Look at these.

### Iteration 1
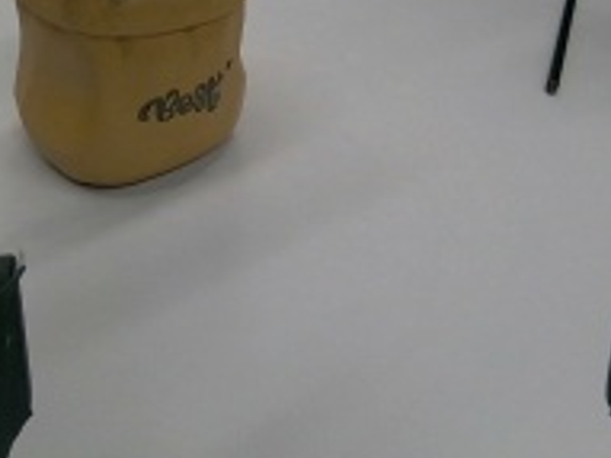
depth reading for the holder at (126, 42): 0.210 m.
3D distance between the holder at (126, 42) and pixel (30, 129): 0.054 m.
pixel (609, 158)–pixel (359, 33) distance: 0.133 m.

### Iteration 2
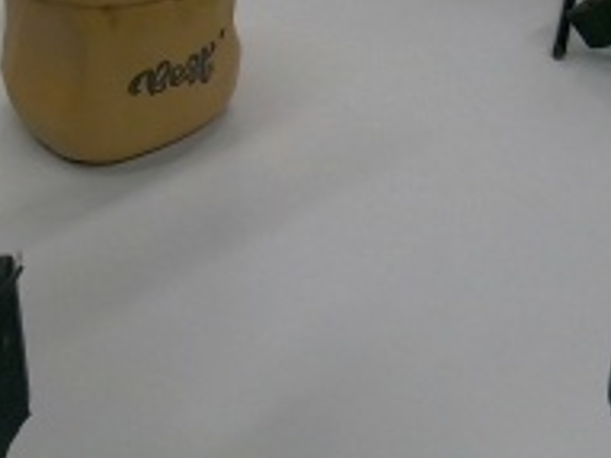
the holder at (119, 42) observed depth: 0.207 m.
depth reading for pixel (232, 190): 0.239 m.
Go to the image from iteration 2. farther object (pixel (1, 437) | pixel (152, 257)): Pixel (152, 257).
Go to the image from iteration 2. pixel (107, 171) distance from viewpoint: 0.238 m.
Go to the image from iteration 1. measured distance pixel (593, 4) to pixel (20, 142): 0.330 m.
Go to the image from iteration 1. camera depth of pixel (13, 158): 0.253 m.
